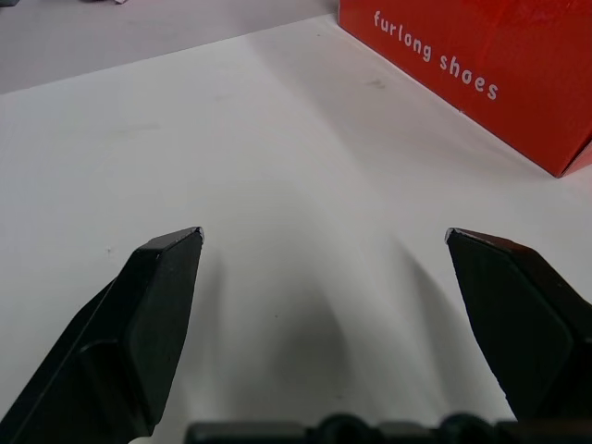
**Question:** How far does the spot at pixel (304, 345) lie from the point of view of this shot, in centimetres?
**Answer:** approx. 11.3 centimetres

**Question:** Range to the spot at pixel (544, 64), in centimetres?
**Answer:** approx. 15.2 centimetres

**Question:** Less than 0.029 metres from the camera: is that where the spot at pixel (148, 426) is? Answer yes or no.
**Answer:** no

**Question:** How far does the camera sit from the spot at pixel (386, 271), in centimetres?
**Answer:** approx. 12.9 centimetres

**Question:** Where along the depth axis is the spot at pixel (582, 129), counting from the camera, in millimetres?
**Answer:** approx. 148 millimetres

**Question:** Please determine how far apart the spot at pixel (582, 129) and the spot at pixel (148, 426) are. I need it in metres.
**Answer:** approx. 0.184 metres

